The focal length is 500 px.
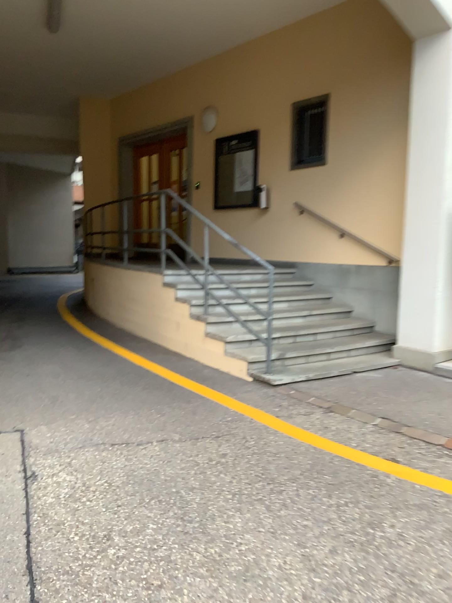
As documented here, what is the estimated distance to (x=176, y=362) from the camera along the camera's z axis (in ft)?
16.1

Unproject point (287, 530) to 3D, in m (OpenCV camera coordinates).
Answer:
(0.29, 1.10, 2.34)

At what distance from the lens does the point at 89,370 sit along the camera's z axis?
4.59 metres

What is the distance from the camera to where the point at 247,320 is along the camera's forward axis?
15.8ft

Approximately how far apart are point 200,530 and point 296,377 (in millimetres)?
2355

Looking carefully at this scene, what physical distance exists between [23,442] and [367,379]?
2.98 metres

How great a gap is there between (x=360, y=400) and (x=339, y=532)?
6.11ft

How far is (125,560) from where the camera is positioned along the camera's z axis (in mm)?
2090

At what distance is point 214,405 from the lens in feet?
12.8

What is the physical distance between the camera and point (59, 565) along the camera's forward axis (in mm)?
2053

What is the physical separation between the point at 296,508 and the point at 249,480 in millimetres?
350

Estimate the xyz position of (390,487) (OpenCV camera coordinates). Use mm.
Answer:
(910, 1058, 2740)

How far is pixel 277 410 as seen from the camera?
12.7ft

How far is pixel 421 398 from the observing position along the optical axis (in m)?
4.14

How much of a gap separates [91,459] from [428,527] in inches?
72.2

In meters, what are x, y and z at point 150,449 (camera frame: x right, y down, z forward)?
(-0.46, 0.96, 3.08)

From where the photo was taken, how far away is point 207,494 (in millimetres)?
2613
